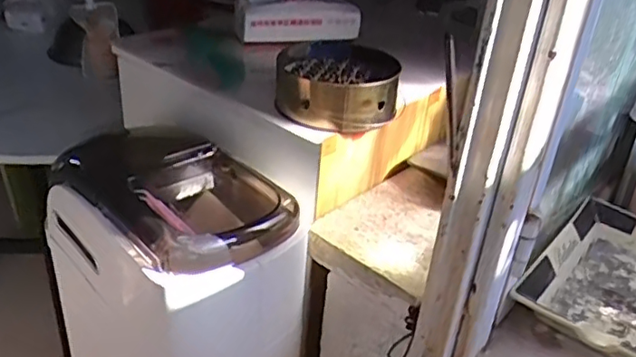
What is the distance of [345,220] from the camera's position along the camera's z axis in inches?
27.56

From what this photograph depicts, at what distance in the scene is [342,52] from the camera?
0.750m

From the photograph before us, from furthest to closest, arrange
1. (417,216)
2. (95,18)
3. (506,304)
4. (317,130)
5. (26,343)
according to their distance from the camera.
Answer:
(26,343)
(95,18)
(417,216)
(317,130)
(506,304)

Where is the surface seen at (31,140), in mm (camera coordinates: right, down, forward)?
(-485, -64, 1037)

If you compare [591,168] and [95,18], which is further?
[95,18]

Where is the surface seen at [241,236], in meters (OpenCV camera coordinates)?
(-0.080, 0.060, 0.637)

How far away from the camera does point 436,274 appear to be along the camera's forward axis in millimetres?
498

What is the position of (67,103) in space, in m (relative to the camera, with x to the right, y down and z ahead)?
(-0.570, -0.170, 1.394)

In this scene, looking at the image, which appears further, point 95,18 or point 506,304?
point 95,18

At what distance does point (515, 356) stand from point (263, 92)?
51.3 cm

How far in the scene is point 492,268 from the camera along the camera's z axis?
19.23 inches

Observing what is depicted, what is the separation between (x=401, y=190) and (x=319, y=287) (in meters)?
0.164

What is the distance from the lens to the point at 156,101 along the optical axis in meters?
0.824

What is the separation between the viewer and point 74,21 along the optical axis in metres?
1.251

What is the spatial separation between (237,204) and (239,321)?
167 mm

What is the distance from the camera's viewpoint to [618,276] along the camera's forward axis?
2.088 feet

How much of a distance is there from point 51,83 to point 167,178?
2.431 feet

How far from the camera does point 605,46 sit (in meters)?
0.531

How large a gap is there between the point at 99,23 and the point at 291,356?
872 millimetres

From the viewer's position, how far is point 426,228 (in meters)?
0.701

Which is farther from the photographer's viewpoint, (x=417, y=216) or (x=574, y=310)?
(x=417, y=216)

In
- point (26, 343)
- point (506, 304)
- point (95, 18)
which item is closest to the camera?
point (506, 304)

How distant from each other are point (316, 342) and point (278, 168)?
0.709ft
